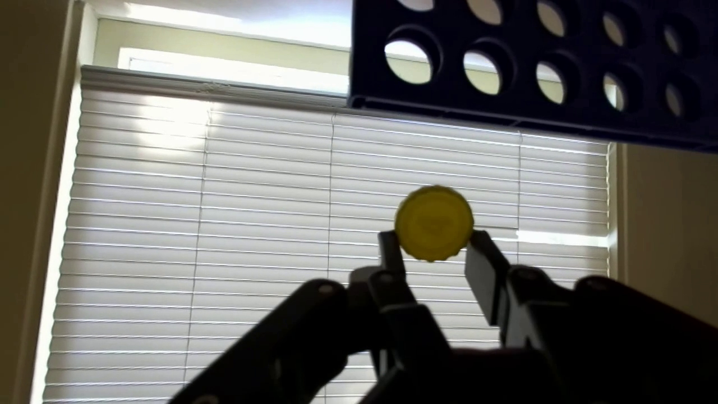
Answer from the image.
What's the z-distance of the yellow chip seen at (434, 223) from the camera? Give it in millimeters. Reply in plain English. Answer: Maybe 157 millimetres.
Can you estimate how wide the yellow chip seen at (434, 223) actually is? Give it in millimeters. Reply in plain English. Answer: Roughly 30 millimetres.
